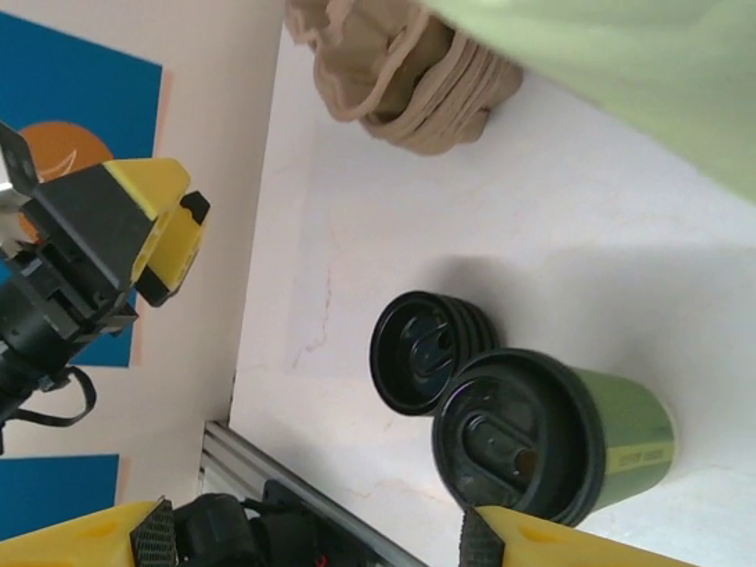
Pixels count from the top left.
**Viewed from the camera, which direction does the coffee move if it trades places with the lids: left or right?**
left

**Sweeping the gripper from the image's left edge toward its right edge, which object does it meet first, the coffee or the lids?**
the lids

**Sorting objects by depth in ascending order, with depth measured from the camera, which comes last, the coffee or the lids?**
the lids

